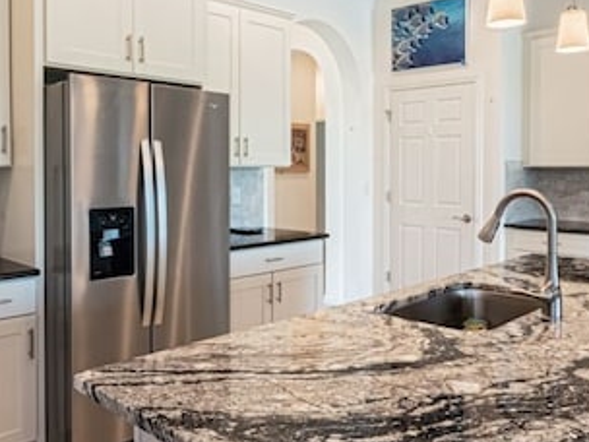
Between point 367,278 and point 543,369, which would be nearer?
point 543,369

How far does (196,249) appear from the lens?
2.96 meters

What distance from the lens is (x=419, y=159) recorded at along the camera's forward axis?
15.9 ft

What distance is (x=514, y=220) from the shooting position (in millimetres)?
4580

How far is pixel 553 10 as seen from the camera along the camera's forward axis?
456cm

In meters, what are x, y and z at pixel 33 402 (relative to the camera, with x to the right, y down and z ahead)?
(-1.19, 0.80, 2.67)

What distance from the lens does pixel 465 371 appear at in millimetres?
1324

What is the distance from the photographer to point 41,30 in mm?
2497

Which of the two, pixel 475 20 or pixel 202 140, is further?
pixel 475 20

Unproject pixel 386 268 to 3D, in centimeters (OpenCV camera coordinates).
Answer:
(81, 40, 523)

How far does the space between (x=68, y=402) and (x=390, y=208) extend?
128 inches

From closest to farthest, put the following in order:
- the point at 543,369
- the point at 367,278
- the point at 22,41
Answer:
the point at 543,369 < the point at 22,41 < the point at 367,278

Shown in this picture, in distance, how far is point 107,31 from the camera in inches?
107

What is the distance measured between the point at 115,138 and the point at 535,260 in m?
2.01

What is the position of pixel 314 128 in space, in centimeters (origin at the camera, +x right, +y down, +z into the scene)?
(23, -113, 677)

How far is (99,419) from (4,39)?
6.01 feet

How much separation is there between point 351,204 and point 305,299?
174cm

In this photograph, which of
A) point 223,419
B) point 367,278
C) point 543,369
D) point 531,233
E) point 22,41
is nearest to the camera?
point 223,419

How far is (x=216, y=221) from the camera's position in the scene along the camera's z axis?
3.04m

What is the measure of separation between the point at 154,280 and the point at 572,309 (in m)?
1.79

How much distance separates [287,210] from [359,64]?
2.32m

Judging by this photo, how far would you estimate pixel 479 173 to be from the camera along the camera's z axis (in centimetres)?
449

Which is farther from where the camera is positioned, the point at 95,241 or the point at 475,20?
the point at 475,20
